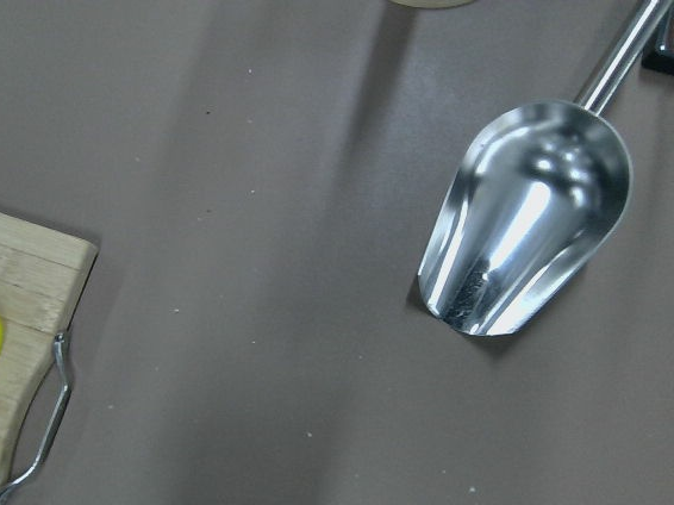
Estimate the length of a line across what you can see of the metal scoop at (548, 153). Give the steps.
Actual size ≈ 9.0 cm
Edges: (501, 115), (622, 212)
Size in the image = √((622 - 501)² + (212 - 115)²) = 155 px
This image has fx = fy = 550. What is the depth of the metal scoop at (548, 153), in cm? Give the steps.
Depth = focal length × actual size / size in the image = 550 × 9.0 / 155 = 31.9 cm
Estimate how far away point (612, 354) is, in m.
0.345
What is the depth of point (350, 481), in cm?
33.9
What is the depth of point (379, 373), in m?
0.351
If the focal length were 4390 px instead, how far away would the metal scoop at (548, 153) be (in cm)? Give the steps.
Depth = focal length × actual size / size in the image = 4390 × 9.0 / 155 = 254.9 cm
